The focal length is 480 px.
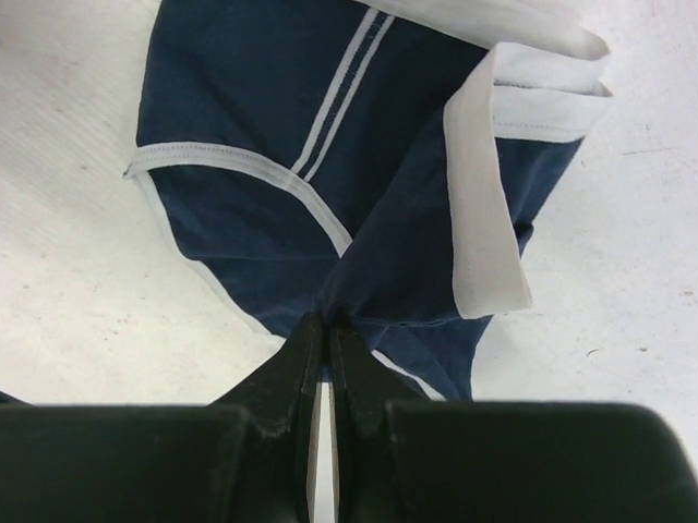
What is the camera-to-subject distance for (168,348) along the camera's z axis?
272mm

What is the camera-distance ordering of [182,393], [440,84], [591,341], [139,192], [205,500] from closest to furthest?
[205,500]
[440,84]
[139,192]
[591,341]
[182,393]

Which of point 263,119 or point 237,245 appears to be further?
point 237,245

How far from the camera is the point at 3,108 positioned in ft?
0.578

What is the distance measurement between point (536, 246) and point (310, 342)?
15.4 centimetres

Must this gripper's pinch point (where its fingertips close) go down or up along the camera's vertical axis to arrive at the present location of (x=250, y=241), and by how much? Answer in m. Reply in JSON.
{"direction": "up", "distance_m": 0.027}

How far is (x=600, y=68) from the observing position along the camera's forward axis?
0.165 metres

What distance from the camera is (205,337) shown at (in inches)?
10.50

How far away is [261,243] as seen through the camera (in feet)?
0.689

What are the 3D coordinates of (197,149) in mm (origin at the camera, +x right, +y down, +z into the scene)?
(-59, -44, 184)

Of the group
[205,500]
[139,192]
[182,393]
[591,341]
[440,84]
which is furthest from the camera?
[182,393]

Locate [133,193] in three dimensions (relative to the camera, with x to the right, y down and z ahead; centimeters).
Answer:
(-9.4, -3.0, 20.2)

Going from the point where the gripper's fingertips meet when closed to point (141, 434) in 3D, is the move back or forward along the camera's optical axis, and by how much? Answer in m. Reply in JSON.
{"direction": "back", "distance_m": 0.118}

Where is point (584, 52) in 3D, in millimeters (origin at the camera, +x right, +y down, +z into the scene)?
(79, -71, 161)

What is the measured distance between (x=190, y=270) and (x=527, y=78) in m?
0.170

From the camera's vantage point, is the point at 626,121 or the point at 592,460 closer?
the point at 592,460

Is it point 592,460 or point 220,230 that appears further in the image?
point 220,230

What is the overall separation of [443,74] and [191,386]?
0.778 ft

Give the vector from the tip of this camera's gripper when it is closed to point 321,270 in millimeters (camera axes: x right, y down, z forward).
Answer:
(-5, -14, 72)

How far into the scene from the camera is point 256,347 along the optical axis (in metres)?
0.273

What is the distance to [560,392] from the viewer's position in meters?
0.306

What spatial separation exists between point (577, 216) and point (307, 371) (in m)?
0.170

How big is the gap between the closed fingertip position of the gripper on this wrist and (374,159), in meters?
0.072

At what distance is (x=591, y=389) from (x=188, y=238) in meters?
0.263

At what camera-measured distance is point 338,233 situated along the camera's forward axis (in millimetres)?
206

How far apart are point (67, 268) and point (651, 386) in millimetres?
349

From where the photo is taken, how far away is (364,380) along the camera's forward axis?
0.086 meters
